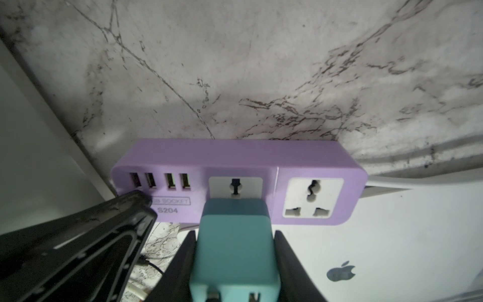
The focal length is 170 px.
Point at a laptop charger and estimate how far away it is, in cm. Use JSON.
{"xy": [235, 248], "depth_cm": 8.0}
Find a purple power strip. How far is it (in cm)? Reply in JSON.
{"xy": [235, 156], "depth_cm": 10.6}
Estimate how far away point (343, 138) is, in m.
0.125
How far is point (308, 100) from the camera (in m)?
0.113
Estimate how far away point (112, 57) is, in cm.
10.1
